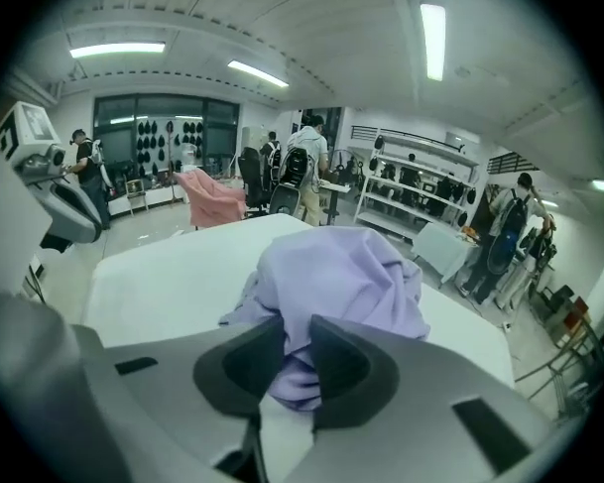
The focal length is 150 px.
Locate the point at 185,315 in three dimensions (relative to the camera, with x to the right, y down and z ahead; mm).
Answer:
(-163, 105, 164)

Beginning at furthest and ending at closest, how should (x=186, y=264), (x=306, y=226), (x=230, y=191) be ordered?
1. (x=230, y=191)
2. (x=306, y=226)
3. (x=186, y=264)

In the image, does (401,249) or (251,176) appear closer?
(251,176)

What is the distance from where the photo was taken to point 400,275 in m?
0.159

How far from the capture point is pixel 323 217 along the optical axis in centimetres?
302.8

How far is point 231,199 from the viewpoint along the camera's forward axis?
1.381 metres

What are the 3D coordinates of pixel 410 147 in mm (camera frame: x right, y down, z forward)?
(2150, -1867, 2316)

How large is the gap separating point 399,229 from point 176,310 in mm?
3282

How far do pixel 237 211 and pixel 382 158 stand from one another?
2634 millimetres

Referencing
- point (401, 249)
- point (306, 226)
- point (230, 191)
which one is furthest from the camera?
point (401, 249)

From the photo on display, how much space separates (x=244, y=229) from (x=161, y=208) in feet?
11.719

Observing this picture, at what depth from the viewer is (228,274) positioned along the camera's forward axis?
0.254m

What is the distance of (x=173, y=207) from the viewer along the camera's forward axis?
2549mm

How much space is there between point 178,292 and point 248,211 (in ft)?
7.859

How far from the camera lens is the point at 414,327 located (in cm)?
13.0

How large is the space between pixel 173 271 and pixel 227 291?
128mm

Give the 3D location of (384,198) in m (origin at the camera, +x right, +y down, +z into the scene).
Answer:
(1.651, -0.856, 2.738)

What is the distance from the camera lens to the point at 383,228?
9.951ft

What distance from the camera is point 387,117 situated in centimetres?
587.2

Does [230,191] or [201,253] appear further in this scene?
[230,191]

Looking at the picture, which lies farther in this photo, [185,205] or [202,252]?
[185,205]

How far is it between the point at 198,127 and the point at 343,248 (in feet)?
15.078

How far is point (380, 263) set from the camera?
0.173 meters
